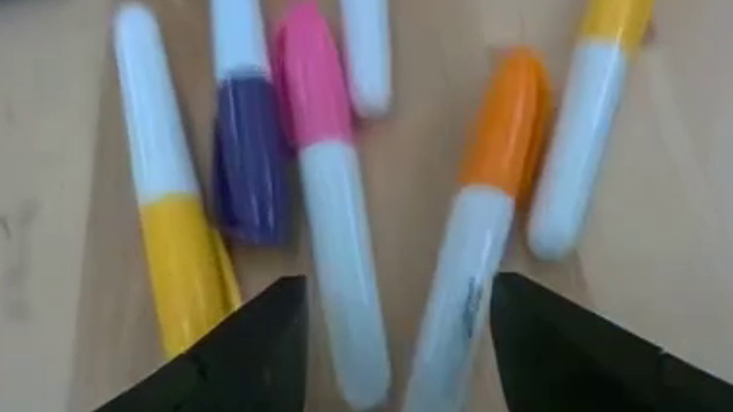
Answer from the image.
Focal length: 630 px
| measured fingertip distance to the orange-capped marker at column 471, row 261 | 1.8 centimeters |
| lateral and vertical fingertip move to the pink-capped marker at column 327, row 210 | left: 1.4 centimeters, then up: 1.1 centimeters |
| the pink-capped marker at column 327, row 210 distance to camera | 12.3 centimeters |
